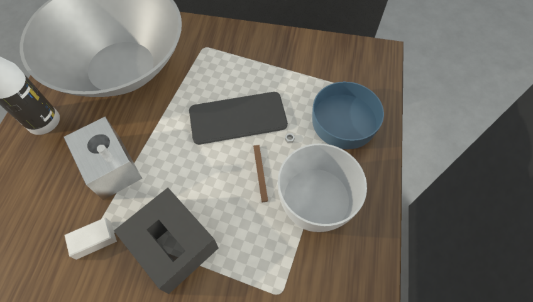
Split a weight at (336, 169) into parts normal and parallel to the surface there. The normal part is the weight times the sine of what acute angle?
12 degrees
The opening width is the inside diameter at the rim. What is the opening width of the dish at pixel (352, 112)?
4 inches
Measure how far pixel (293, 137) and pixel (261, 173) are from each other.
3 inches
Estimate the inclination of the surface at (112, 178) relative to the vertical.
0 degrees
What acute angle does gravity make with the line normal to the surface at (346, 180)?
77 degrees
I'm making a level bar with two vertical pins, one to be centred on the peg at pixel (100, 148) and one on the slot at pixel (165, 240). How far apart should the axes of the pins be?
5 inches
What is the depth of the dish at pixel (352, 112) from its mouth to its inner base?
1 inch
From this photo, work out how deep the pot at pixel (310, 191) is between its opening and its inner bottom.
2 inches
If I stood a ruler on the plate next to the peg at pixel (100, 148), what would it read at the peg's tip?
1 inch
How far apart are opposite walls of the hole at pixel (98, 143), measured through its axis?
1 inch
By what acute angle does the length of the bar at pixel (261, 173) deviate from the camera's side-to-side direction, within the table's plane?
82 degrees
